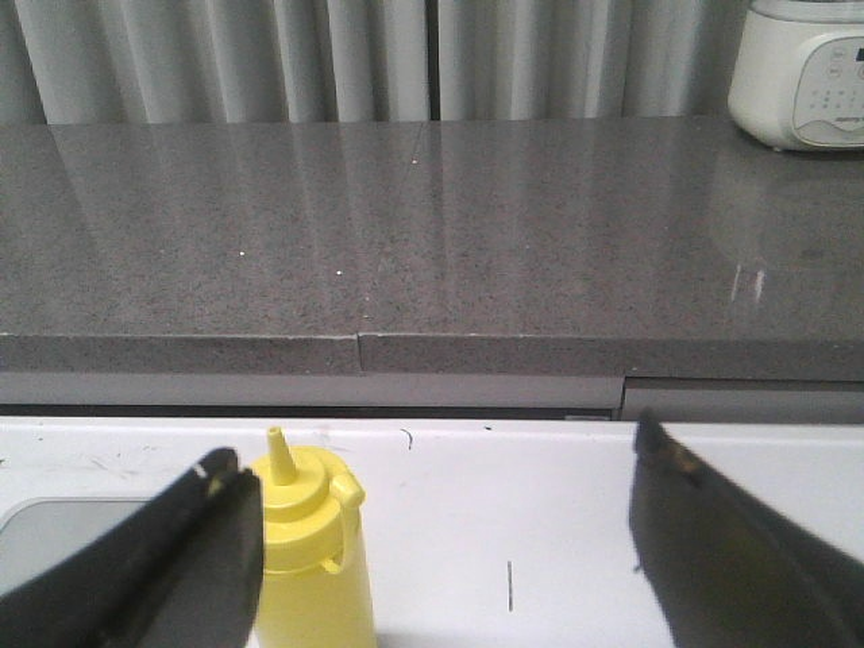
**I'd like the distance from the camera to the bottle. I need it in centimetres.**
31.3

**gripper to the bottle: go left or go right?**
left

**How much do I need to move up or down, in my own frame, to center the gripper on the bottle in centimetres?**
16.7 down

